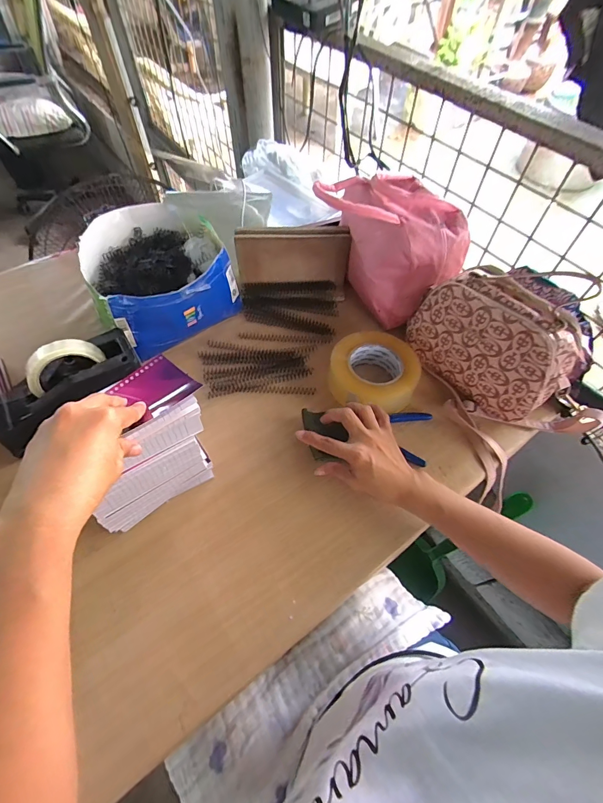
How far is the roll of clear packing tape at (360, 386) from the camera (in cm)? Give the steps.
Endpoints: (328, 372), (421, 372)
Actual span ≈ 14.1 cm
Span in pixels = 421 − 328 = 93 px
Focal length ≈ 360 px
Distance from the camera = focal length × actual span / span in pixels = 360 × 14.1 / 93 = 54.6 cm
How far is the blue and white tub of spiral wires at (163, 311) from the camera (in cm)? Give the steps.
Endpoints: (118, 208), (184, 341)
Actual span ≈ 24.7 cm
Span in pixels = √((184 − 118)² + (341 − 208)²) = 148 px
Distance from the camera = focal length × actual span / span in pixels = 360 × 24.7 / 148 = 60.1 cm
